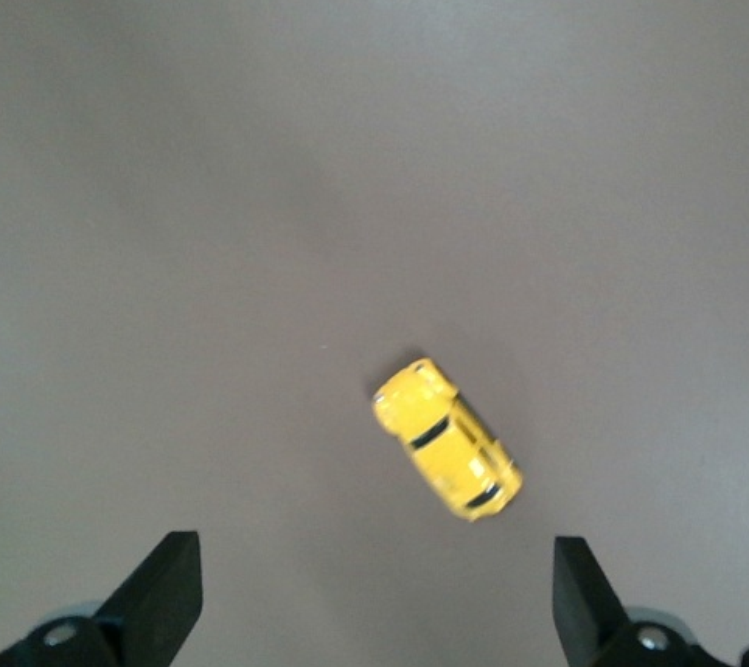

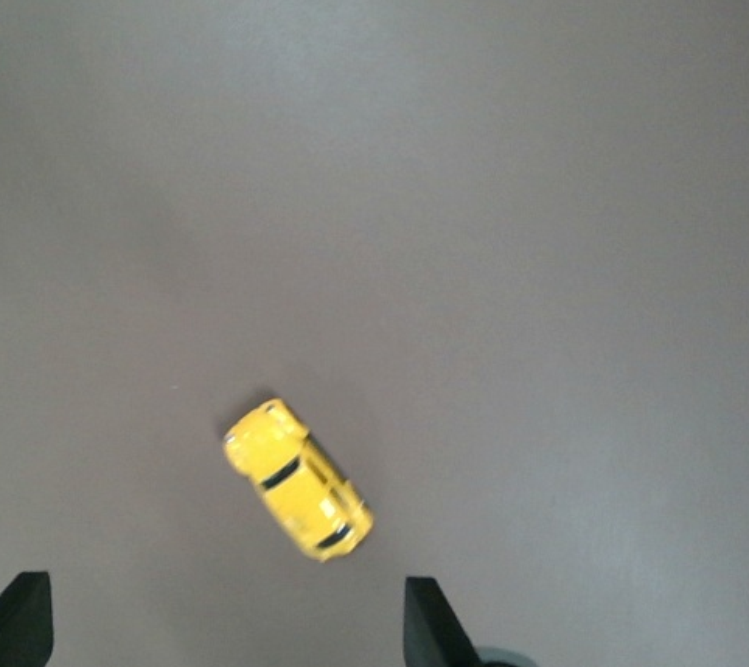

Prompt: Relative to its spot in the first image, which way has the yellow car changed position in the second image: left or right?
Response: left

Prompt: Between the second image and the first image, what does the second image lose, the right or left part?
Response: left

